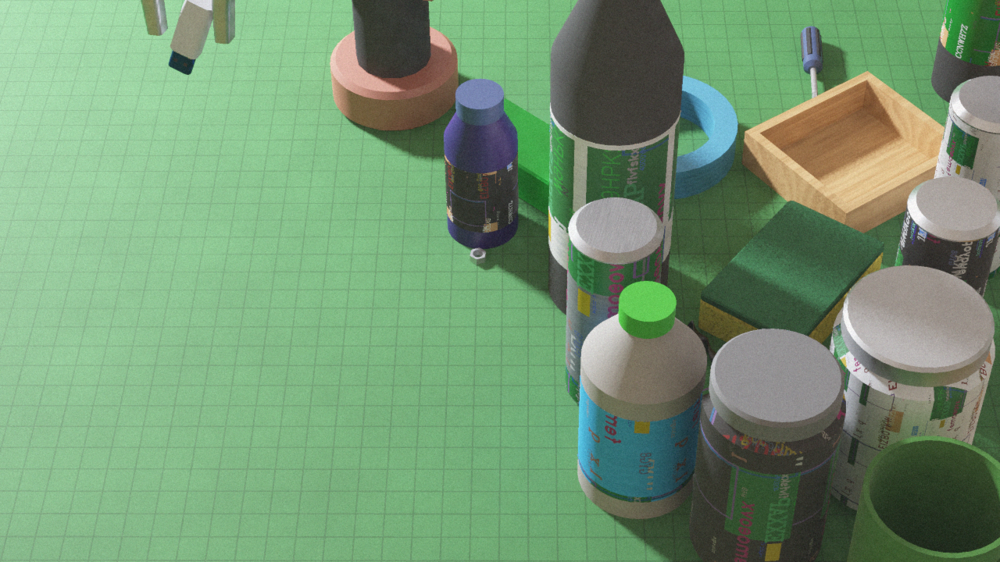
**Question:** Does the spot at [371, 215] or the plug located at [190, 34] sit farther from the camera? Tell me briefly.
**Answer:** Looks like the spot at [371, 215].

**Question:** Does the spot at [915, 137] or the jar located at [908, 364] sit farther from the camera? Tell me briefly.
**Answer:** Looks like the spot at [915, 137].

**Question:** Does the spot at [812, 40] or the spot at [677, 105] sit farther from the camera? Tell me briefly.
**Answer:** Looks like the spot at [812, 40].

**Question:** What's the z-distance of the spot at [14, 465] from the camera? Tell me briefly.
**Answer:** Roughly 42.3 in from the viewpoint.

